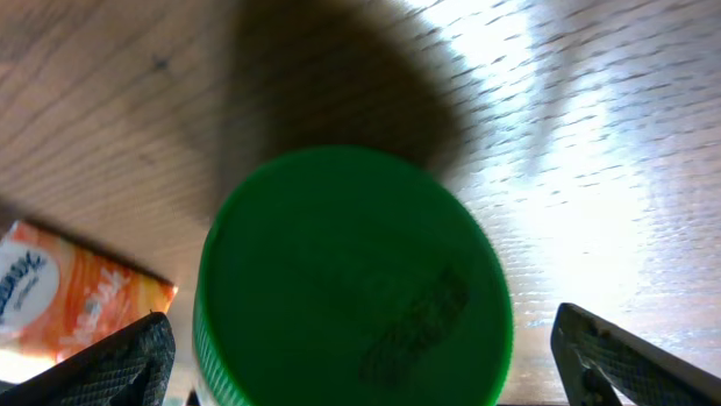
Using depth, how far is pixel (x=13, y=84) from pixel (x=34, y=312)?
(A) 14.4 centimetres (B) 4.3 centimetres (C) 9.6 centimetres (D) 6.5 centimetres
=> (C)
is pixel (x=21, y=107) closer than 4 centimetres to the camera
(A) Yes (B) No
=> (B)
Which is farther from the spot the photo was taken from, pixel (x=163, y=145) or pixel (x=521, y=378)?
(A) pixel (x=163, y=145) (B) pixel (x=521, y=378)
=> (B)
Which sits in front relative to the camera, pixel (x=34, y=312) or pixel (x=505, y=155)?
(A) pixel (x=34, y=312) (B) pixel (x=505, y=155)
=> (B)
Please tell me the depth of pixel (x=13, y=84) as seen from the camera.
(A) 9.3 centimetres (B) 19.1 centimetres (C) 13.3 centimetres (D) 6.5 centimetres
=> (A)
